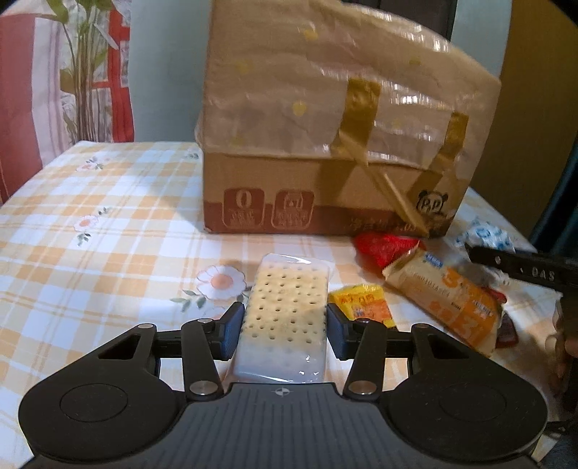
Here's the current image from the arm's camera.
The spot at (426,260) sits 0.213 m from the camera.
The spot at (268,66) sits 0.157 m from the camera.
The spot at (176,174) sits 0.336 m from the camera.
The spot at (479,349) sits 0.165 m from the camera.
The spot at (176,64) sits 0.898 m from the camera.
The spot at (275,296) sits 0.146 m from the camera.
